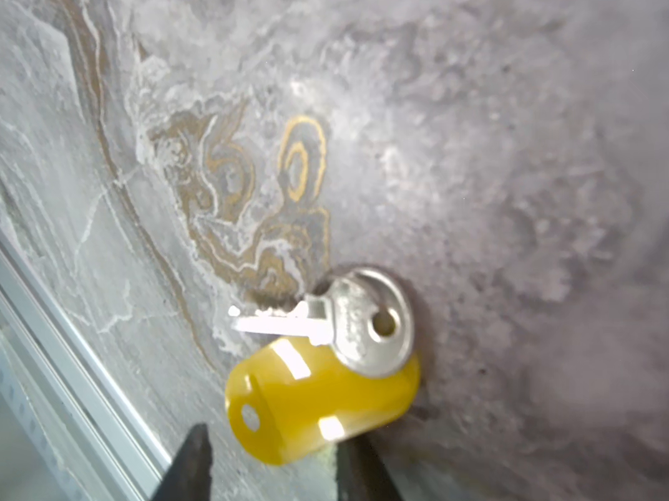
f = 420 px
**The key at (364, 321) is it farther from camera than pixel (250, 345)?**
no

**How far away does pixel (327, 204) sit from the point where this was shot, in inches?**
It's roughly 3.2 inches from the lens.

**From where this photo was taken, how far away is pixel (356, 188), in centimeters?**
Around 7.7 centimeters.

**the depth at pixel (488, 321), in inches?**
3.0 inches, roughly.

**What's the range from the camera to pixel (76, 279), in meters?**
That's 0.143 meters.

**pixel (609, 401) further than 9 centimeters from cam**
no

